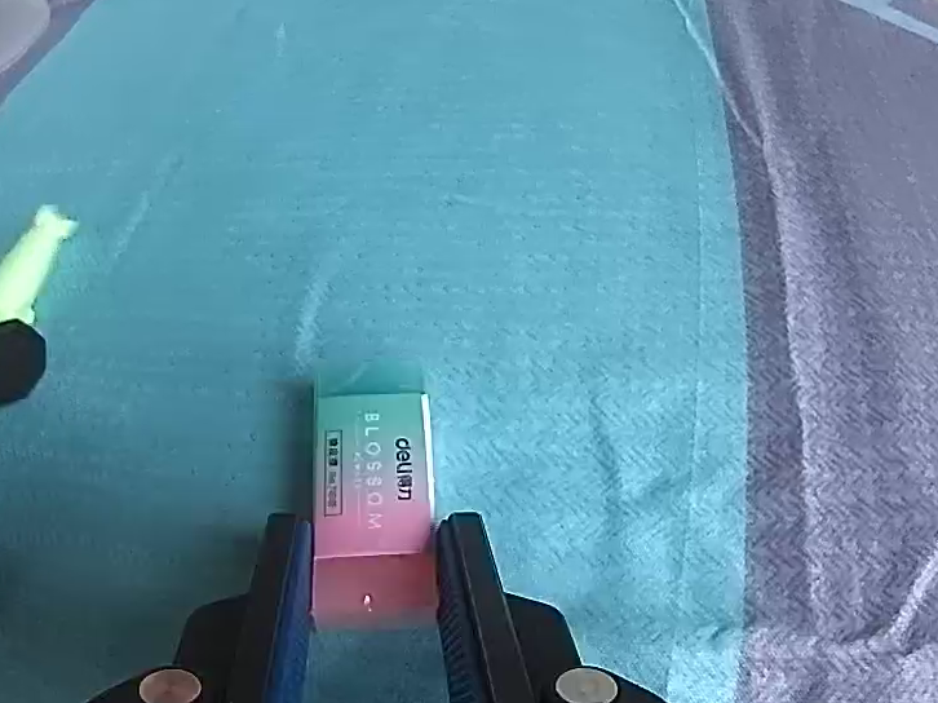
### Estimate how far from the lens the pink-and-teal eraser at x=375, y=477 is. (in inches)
Roughly 5.0 in

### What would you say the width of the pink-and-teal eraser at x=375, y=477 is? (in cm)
Roughly 1.9 cm

